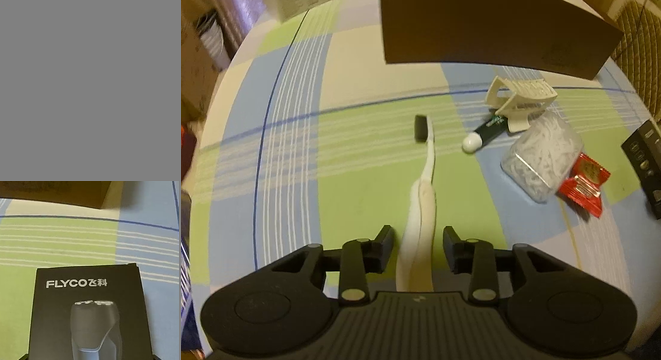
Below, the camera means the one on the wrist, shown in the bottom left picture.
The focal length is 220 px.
(1) Estimate the true distance between the spot at pixel (x=127, y=342) and the tablecloth at (x=151, y=241). Report lengths in cm. Leave out the unit.
Solution: 15.2
(2) Estimate the true distance between the spot at pixel (x=130, y=279) and the shaver carton at (x=91, y=334). Report lengths in cm. Leave out the unit.
Solution: 4.4
(3) Estimate the true distance between the spot at pixel (x=5, y=254) and the spot at pixel (x=136, y=240). Report lengths in cm. Leave out the unit.
Solution: 14.4
